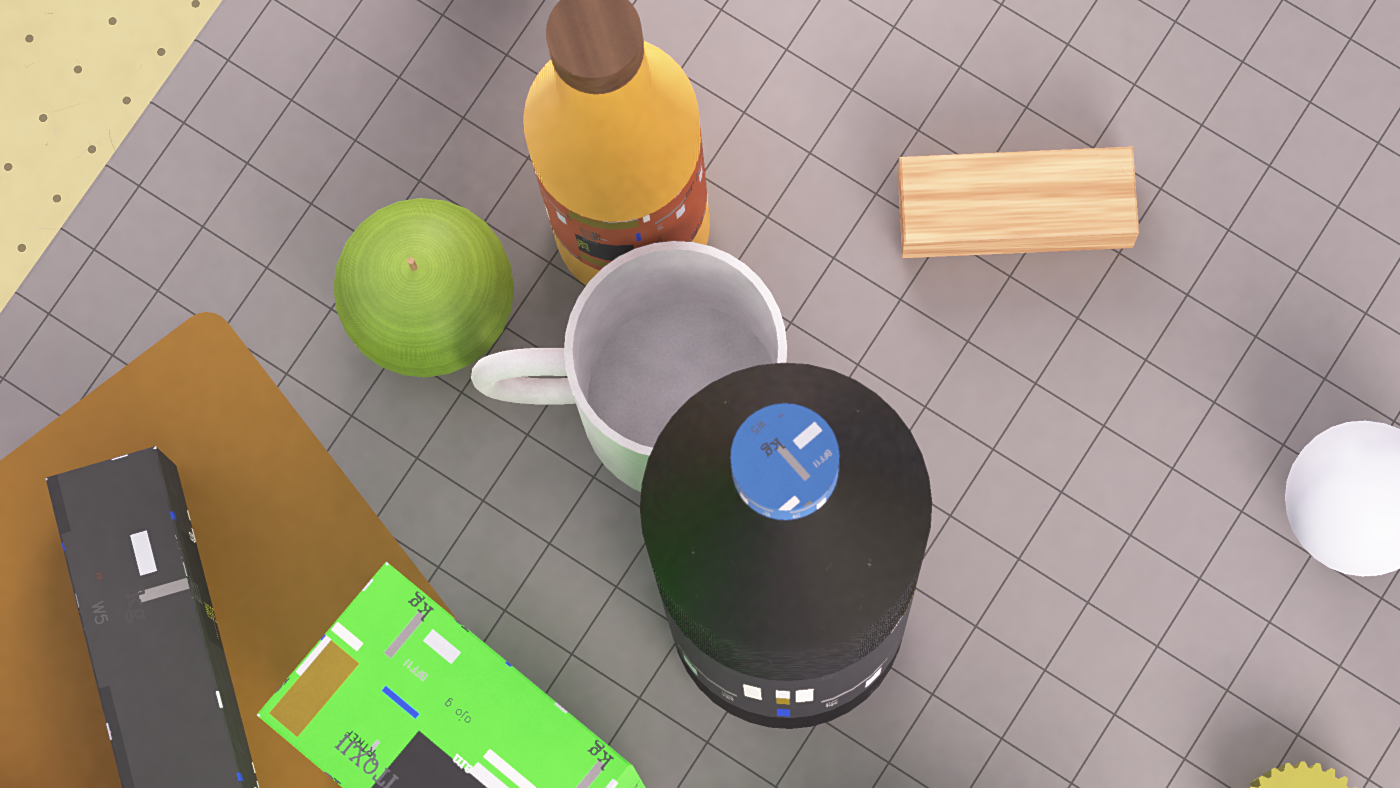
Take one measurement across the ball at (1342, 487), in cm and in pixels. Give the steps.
Real span ≈ 5.4 cm
Edge pixels: (1342, 424), (1342, 572)
Span in the image = 572 - 424 = 148 px
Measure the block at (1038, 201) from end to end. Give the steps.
Real span ≈ 8.9 cm
Edge pixels: (899, 207), (1136, 197)
Span in the image = √((1136 - 899)² + (207 - 197)²) = 237 px
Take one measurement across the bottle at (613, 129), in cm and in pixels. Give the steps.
Real span ≈ 5.9 cm
Edge pixels: (530, 155), (697, 105)
Span in the image = √((697 - 530)² + (155 - 105)²) = 174 px
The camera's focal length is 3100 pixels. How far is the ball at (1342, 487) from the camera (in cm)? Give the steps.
Depth = focal length · real span / span in the image = 3100 · 5.4 / 148 = 113.1 cm
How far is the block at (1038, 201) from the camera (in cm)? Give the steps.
Depth = focal length · real span / span in the image = 3100 · 8.9 / 237 = 116.4 cm
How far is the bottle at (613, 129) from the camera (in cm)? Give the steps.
Depth = focal length · real span / span in the image = 3100 · 5.9 / 174 = 105.1 cm
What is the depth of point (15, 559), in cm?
117.2
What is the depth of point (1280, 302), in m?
1.18
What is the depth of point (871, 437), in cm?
90.8
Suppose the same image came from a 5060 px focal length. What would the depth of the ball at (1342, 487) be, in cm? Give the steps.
Depth = focal length · real span / span in the image = 5060 · 5.4 / 148 = 184.6 cm
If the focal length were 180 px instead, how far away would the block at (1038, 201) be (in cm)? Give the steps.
Depth = focal length · real span / span in the image = 180 · 8.9 / 237 = 6.8 cm
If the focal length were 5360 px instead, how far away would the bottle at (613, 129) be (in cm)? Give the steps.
Depth = focal length · real span / span in the image = 5360 · 5.9 / 174 = 181.7 cm
